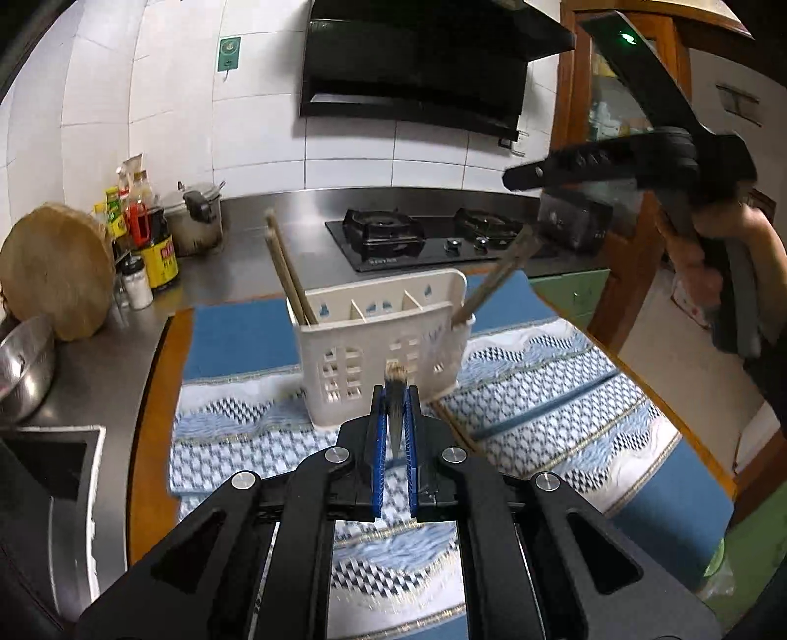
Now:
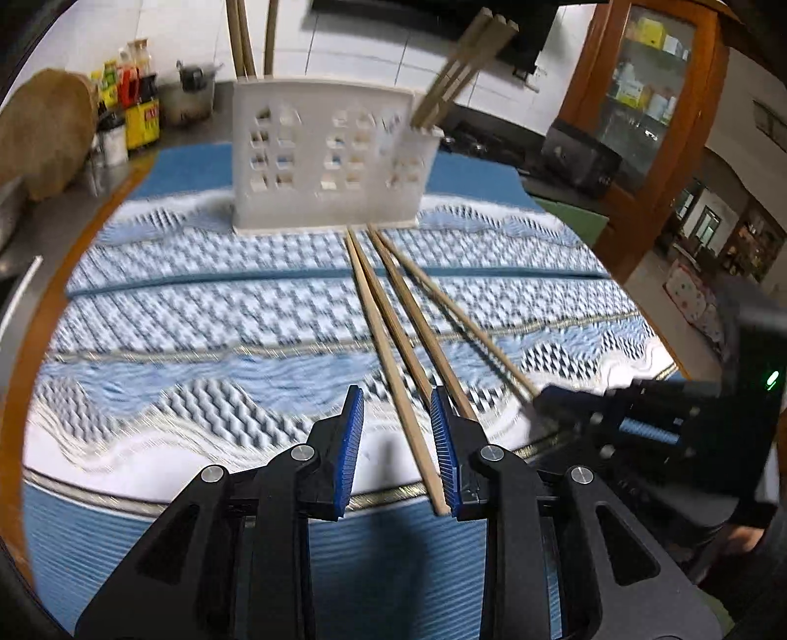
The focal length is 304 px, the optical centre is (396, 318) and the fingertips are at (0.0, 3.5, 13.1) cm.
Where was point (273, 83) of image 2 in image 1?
[334, 329]
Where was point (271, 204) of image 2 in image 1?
[344, 407]
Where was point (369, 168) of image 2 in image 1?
[420, 367]
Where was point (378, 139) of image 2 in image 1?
[426, 346]
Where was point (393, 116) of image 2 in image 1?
[436, 327]
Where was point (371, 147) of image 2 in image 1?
[421, 353]
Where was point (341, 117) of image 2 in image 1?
[396, 342]
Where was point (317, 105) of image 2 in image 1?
[375, 338]
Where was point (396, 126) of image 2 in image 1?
[439, 332]
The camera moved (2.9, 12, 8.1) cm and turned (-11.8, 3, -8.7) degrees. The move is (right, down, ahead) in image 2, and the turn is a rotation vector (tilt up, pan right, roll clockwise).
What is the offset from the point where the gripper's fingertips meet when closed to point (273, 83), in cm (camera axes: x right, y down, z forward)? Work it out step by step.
Match in image 1: (334, 329)
Lens distortion: too large to triangulate
Depth by eye ≈ 15.7 cm
Right of the camera ≈ -8.9 cm
Down from the camera ≈ -17.1 cm
Offset = (right, down, depth) − fingertips = (-8.9, -17.1, 15.7) − (0.0, 3.5, 13.1) = (-8.9, -20.6, 2.6) cm
Between the fingers? no
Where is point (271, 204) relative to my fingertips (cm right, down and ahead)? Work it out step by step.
Match in image 1: (344, 407)
Lens distortion: too large to triangulate
Depth by eye ≈ 23.8 cm
Right of the camera ≈ -11.0 cm
Down from the camera ≈ -10.1 cm
Offset = (right, down, depth) − fingertips = (-11.0, -10.1, 23.8) − (0.0, 3.5, 13.1) = (-11.0, -13.6, 10.7) cm
Between the fingers? no
